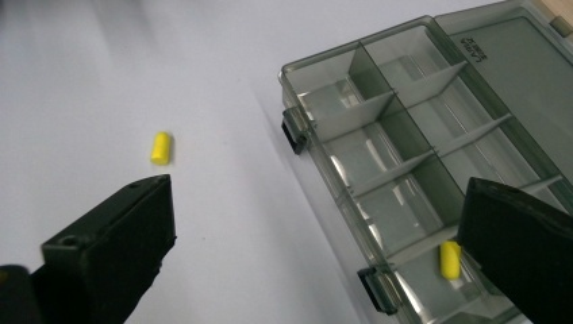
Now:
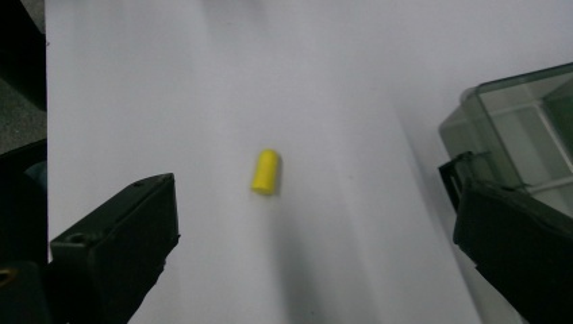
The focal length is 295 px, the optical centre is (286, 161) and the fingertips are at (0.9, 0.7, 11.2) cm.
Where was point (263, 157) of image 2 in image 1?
[158, 136]
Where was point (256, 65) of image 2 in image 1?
[149, 74]
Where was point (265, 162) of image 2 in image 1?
[160, 140]
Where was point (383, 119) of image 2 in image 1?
[245, 100]
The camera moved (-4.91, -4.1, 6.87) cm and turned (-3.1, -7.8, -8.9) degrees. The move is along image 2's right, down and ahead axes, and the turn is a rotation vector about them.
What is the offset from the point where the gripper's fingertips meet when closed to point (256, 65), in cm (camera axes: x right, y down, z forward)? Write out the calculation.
In image 1: (149, 74)
Lens distortion: small
Without the rotation = (149, 74) rotated by (3.1, 7.8, 8.9) degrees = (209, 44)
Disparity in x = 209 − 256 = -47 px
Pixels from centre = 209 − 286 = -77 px
Depth = (focal length × move right − pixels from centre × move ahead) ÷ disparity = (295 × (-4.91) − (-77) × 6.87) ÷ (-47) = (-1448.45 − (-528.99)) ÷ (-47) = -919.46 ÷ (-47) = 19.6 cm
Right of the camera = (x − centre x) × depth ÷ focal length = (256 − 286) × 19.6 ÷ 295 = -2.0 cm
Down from the camera = (y − centre y) × depth ÷ focal length = (65 − 161) × 19.6 ÷ 295 = -6.4 cm
Offset = (right, down, depth) − fingertips = (-2.0, -6.4, 19.6) − (0.9, 0.7, 11.2) = (-2.9, -7.1, 8.4) cm
Would closing now pinch that exact spot? no
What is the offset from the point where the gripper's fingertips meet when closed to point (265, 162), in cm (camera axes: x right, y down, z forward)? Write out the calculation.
In image 1: (160, 140)
Lens distortion: small
Without the rotation = (160, 140) rotated by (3.1, 7.8, 8.9) degrees = (210, 110)
Disparity in x = 210 − 265 = -55 px
Pixels from centre = 210 − 286 = -76 px
Depth = (focal length × move right − pixels from centre × move ahead) ÷ disparity = (295 × (-4.91) − (-76) × 6.87) ÷ (-55) = (-1448.45 − (-522.12)) ÷ (-55) = -926.33 ÷ (-55) = 16.8 cm
Right of the camera = (x − centre x) × depth ÷ focal length = (265 − 286) × 16.8 ÷ 295 = -1.2 cm
Down from the camera = (y − centre y) × depth ÷ focal length = (162 − 161) × 16.8 ÷ 295 = 0.1 cm
Offset = (right, down, depth) − fingertips = (-1.2, 0.1, 16.8) − (0.9, 0.7, 11.2) = (-2.1, -0.6, 5.6) cm
Would closing now pinch that exact spot? no
